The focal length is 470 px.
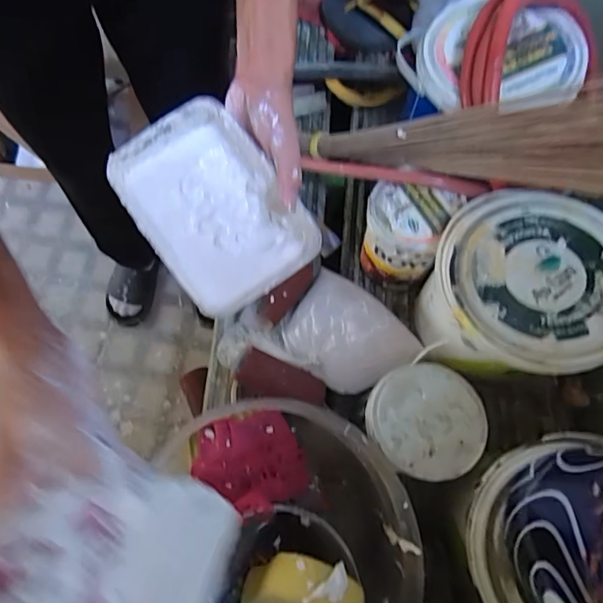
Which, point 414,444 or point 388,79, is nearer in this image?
point 414,444

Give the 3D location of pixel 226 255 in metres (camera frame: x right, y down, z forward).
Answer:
(-0.066, -0.040, 0.391)

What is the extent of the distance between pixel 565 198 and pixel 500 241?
2.99 inches

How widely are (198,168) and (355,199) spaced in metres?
0.362

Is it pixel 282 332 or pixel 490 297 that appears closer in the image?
pixel 490 297

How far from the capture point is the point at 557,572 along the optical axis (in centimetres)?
32.1

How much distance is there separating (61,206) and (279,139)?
110.7cm

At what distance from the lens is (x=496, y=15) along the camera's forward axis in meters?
0.499

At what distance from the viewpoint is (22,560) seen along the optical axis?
0.635 feet

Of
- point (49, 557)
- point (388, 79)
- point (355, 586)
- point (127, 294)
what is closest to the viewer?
point (49, 557)

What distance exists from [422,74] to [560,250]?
0.253m

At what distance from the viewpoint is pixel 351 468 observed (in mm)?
569

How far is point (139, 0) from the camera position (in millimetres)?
514

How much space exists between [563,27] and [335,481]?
57.6 cm

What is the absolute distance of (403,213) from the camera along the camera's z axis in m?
0.542

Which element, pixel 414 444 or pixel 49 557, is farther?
pixel 414 444

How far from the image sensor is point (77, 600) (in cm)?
20.0

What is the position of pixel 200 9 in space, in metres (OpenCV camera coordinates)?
(-0.123, -0.350, 0.527)

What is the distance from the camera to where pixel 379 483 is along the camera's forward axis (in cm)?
44.8

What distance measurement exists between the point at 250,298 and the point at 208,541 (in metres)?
0.183

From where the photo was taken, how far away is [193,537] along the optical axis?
0.827 ft

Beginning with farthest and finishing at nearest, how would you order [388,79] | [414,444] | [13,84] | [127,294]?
[127,294]
[388,79]
[13,84]
[414,444]

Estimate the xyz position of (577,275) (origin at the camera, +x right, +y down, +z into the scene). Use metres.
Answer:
(0.256, -0.027, 0.477)
